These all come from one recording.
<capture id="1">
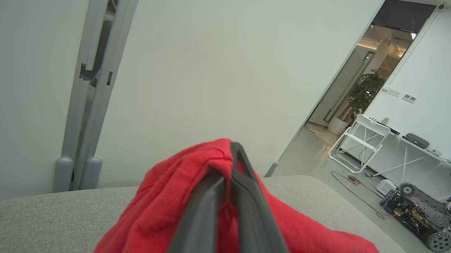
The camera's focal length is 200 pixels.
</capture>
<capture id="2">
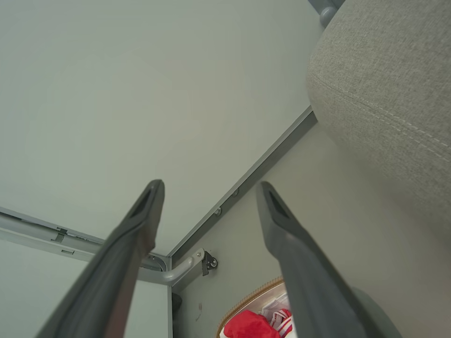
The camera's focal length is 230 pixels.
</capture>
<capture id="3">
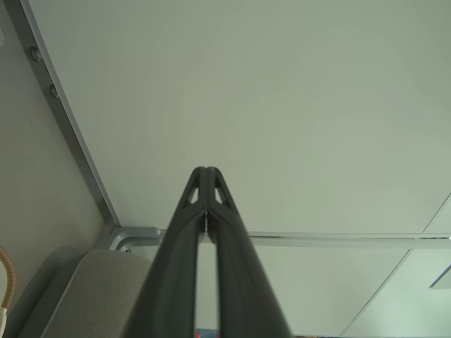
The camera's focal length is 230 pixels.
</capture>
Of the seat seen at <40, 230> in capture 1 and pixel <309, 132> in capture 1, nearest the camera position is the seat seen at <40, 230> in capture 1.
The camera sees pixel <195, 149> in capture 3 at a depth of 0.65 m.
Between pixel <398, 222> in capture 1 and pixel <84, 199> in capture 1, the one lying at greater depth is pixel <398, 222> in capture 1.
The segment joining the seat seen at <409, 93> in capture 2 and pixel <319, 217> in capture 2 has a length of 0.44 m.
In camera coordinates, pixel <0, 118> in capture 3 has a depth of 0.44 m.
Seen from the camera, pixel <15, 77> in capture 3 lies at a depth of 0.48 m.
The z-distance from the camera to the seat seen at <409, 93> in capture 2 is 0.20 m.
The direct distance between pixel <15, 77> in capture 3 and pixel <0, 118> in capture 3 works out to 0.11 m.
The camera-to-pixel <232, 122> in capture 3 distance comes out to 0.60 m.
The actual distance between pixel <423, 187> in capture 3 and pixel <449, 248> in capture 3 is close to 0.31 m.
